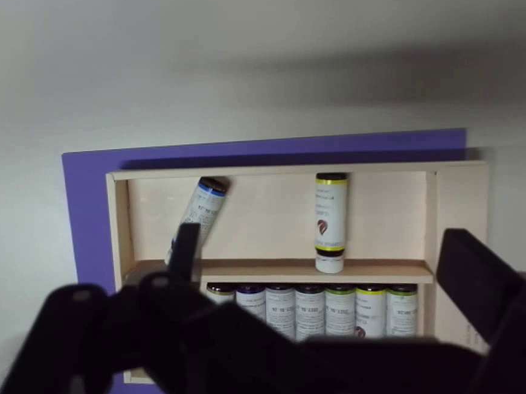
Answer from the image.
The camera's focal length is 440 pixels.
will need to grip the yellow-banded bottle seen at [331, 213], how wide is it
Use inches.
It measures about 0.9in.
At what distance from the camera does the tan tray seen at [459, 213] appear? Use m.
The tan tray seen at [459, 213] sits about 0.326m away.
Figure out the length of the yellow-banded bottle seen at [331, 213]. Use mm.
Around 79mm long.
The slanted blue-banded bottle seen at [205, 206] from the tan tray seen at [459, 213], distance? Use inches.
About 7.5in.
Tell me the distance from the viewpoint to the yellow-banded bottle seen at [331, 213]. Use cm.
Looks like 33.7cm.
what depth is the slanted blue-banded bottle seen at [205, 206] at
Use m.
0.344m from the camera.
